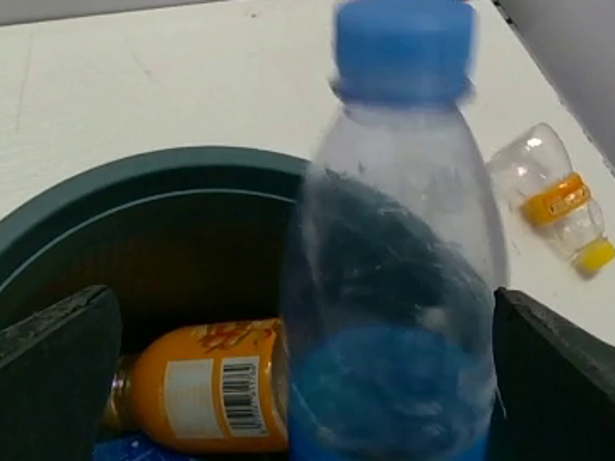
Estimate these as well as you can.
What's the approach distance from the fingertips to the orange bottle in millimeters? 55 mm
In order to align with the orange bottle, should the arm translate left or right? Left
